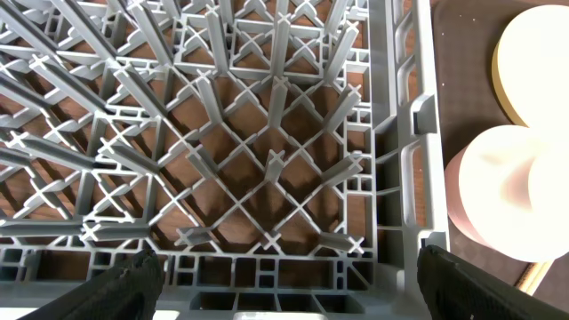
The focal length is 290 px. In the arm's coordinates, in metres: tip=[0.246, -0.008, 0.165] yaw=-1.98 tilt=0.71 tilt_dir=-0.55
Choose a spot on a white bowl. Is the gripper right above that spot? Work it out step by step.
White bowl: pixel (498, 196)
Where the gripper would land: (261, 244)
Gap right in the picture ≈ 0.182 m
Gap up in the picture ≈ 0.040 m
Picture right, in the arm's axes = (cos(yaw), sin(yaw)) = (cos(-1.98), sin(-1.98)) = (-0.398, -0.917)
Picture up, in the arm's axes = (-sin(yaw), cos(yaw)) = (0.917, -0.398)
Move = gap right × picture right + gap up × picture up = 0.182 × (-0.398, -0.917) + 0.040 × (0.917, -0.398) = (-0.036, -0.183) m
Target = tip + move = (0.246, -0.008) + (-0.036, -0.183) = (0.210, -0.191) m
Length of the move = √((-0.036)² + (-0.183)²) = 0.187 m
Lined up (within 0.02 m)? 0.187 ≥ 0.02, so no
